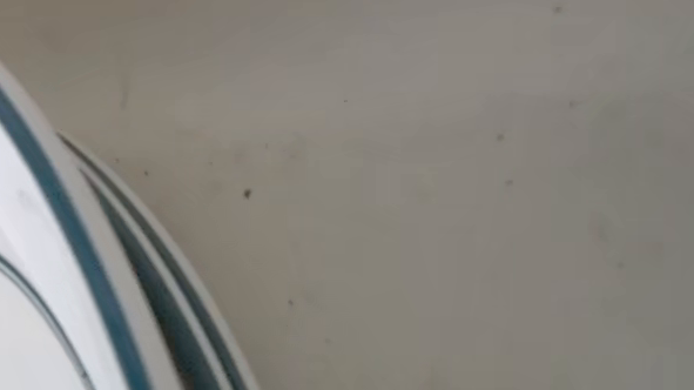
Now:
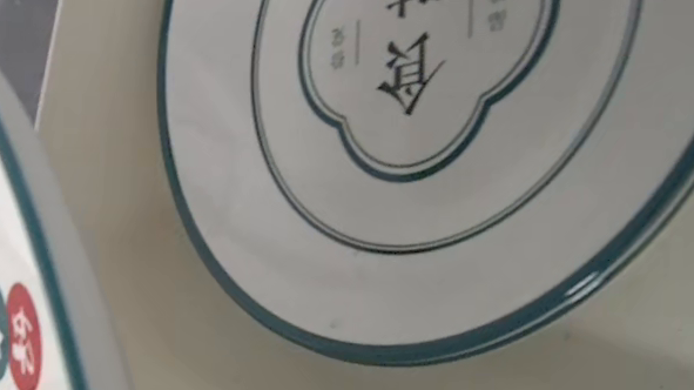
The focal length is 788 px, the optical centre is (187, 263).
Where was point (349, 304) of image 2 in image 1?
out of view
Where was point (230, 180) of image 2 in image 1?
out of view
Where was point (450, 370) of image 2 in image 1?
out of view
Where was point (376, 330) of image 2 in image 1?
out of view
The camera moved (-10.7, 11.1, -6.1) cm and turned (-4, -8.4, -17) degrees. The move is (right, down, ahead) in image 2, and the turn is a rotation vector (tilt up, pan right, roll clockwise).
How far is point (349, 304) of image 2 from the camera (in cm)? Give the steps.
Match in image 1: out of view, so can't triangulate
Estimated depth ≈ 23.8 cm
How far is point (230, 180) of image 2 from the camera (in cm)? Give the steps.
Match in image 1: out of view, so can't triangulate
Estimated depth ≈ 28.3 cm
